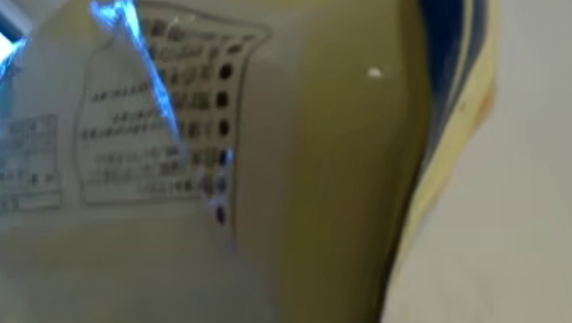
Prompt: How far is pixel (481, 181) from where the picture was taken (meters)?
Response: 0.266 meters

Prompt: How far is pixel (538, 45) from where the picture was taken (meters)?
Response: 0.209 meters

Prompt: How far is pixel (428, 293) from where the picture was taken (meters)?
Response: 0.331 meters

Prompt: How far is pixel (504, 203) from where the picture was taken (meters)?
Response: 0.272 meters

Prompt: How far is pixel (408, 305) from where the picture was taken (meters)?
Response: 0.343 meters

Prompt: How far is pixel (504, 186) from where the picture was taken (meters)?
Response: 0.265 meters

